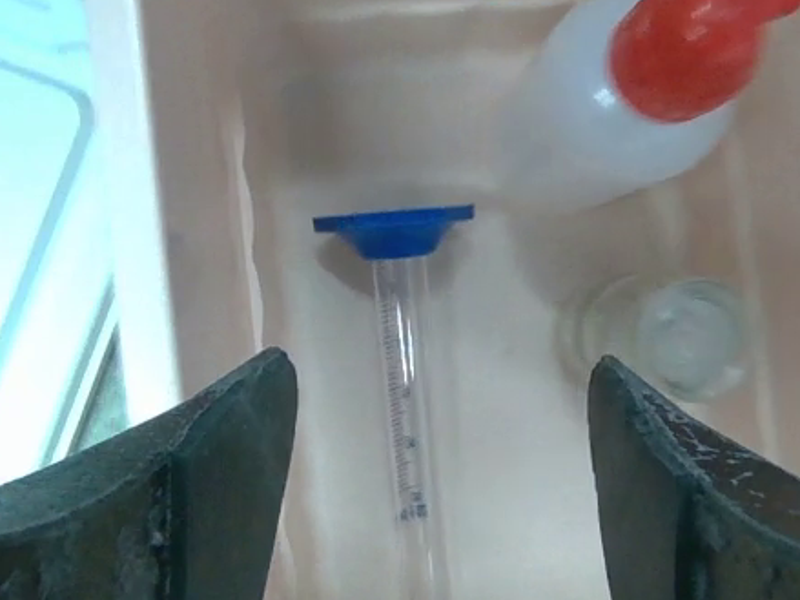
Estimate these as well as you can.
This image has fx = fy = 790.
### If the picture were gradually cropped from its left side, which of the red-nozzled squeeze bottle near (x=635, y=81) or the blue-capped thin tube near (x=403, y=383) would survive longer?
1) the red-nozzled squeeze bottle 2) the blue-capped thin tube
1

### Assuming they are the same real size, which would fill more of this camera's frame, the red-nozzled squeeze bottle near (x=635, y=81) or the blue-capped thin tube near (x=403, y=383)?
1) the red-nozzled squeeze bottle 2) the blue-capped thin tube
1

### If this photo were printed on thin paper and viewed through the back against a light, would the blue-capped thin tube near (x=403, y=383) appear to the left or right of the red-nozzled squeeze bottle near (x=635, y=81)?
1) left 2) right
2

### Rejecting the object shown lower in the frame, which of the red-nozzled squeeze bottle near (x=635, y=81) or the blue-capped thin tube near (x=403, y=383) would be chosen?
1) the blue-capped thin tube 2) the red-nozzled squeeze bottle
2

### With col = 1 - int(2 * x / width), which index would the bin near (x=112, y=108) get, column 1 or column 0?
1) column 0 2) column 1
2

